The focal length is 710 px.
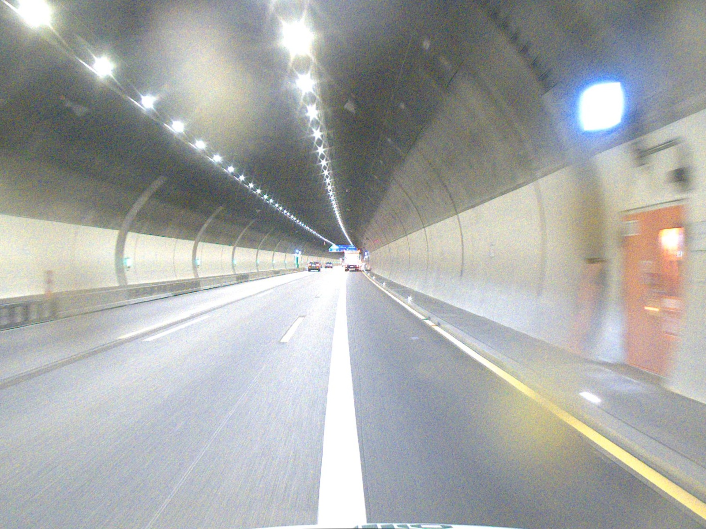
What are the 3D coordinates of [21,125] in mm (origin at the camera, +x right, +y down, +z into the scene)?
(-10854, -4334, 23375)

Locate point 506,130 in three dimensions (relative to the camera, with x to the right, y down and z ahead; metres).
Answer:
(3.20, -2.67, 14.81)

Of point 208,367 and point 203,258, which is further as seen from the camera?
point 203,258

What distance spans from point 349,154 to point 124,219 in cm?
1321

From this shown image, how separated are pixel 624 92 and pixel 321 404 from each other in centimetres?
527

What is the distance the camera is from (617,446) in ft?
20.0

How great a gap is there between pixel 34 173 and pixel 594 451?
84.1ft

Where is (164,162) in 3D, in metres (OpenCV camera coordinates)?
(-10.06, -5.20, 38.12)

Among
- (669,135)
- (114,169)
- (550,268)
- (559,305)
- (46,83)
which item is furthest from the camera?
(114,169)

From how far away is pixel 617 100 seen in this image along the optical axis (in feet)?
29.5

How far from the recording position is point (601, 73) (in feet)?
31.5

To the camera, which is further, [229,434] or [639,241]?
[639,241]

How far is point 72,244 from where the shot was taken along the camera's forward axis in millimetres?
33542

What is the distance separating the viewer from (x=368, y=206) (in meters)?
57.6

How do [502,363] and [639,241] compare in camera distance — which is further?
[502,363]

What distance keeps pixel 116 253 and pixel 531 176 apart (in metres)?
30.6

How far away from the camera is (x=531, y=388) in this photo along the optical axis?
886 cm

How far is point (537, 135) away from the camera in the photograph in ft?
43.5

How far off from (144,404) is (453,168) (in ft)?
50.7

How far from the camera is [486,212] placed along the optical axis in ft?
64.7

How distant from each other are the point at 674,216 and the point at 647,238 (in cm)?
80

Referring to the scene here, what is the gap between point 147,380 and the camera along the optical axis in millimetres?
9288

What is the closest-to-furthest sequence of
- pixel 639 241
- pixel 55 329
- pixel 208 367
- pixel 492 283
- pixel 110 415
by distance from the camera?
1. pixel 110 415
2. pixel 639 241
3. pixel 208 367
4. pixel 55 329
5. pixel 492 283
